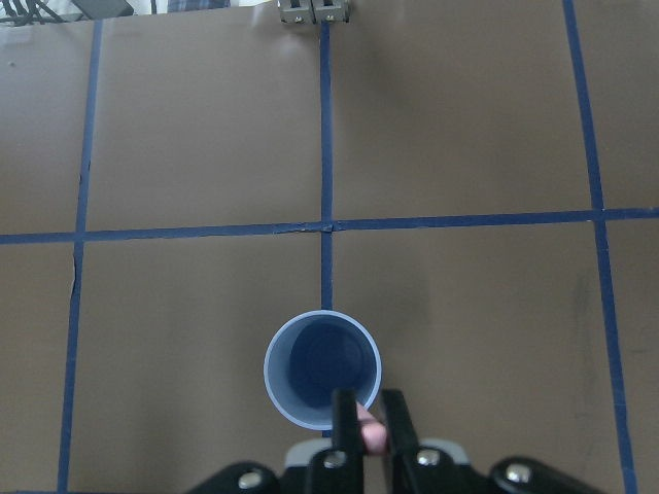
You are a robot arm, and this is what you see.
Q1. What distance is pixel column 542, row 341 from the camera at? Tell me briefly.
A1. Somewhere near 40.7 cm.

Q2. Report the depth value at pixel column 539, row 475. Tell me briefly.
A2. 10.3 cm or so.

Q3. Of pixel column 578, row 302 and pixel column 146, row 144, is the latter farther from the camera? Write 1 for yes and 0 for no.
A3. 1

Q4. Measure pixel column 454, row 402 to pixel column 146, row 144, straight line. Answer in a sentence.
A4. It comes to 38.1 cm.

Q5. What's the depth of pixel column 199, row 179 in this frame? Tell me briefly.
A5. Looks like 46.5 cm.

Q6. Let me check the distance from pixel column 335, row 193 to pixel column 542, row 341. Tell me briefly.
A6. Best guess: 22.4 cm.

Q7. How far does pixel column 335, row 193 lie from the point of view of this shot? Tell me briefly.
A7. Roughly 44.9 cm from the viewpoint.

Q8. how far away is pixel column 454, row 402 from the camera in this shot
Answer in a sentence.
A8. That's 40.5 cm.

